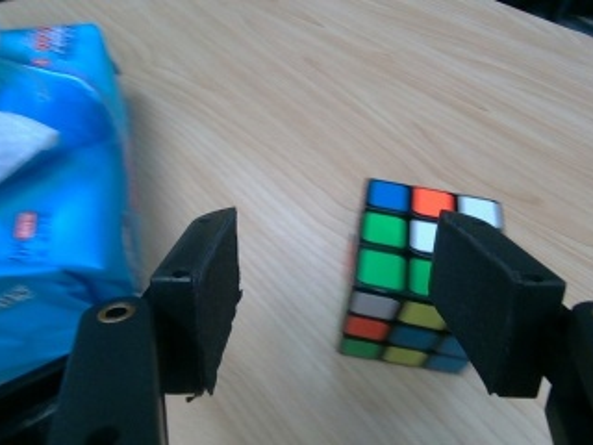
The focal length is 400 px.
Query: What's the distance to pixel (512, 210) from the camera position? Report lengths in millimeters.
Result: approx. 239 millimeters
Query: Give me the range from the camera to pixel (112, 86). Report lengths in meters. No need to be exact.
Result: approx. 0.22 meters
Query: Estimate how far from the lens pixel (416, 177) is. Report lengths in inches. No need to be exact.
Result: approx. 10 inches
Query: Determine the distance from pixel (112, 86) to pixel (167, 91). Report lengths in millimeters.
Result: approx. 94 millimeters
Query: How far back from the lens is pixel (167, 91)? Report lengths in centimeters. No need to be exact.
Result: approx. 31 centimeters
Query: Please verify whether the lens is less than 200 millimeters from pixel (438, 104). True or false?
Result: false
